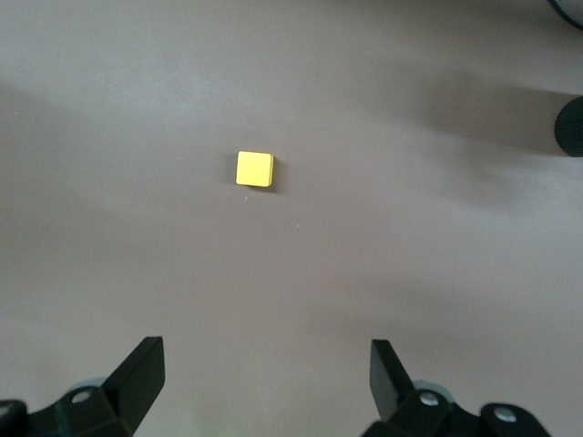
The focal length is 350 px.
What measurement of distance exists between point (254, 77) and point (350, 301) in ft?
1.331

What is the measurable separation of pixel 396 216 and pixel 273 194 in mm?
208

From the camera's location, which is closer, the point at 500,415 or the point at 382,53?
the point at 500,415

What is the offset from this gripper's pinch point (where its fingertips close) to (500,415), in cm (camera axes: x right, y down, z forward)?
(6.7, -0.7, -6.9)

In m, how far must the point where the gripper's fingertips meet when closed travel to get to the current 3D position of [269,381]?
0.530

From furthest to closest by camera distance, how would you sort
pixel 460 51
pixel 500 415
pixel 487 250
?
pixel 487 250 → pixel 460 51 → pixel 500 415

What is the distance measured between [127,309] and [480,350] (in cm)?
62.9

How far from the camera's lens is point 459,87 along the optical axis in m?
0.554

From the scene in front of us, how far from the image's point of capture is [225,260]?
1.992ft

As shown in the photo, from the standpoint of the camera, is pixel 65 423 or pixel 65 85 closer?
pixel 65 423

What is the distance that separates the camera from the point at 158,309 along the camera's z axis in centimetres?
62.4

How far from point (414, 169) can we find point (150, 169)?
436 mm

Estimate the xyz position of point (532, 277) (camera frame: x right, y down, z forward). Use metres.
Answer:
(0.406, 0.097, 0.594)

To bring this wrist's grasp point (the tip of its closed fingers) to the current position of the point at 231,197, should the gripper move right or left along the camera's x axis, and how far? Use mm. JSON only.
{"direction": "left", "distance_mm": 93}

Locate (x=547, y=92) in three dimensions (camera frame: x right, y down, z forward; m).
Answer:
(0.401, -0.201, 0.551)

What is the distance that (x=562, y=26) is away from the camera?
537mm

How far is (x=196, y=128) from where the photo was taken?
57.6 cm

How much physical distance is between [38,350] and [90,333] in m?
0.107

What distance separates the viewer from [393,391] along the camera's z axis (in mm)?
114

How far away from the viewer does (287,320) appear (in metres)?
0.619

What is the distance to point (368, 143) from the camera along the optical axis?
0.571 metres

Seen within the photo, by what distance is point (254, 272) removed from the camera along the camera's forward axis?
0.609m

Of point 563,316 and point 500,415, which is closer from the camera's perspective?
point 500,415

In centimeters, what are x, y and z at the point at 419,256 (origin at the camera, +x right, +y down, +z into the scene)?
(21.3, 6.2, 59.5)

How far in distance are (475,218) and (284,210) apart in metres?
0.317

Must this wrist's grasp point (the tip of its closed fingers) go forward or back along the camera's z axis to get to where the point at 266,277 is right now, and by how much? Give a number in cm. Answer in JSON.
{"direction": "forward", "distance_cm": 44.5}

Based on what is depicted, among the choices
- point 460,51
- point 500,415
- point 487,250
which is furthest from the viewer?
point 487,250
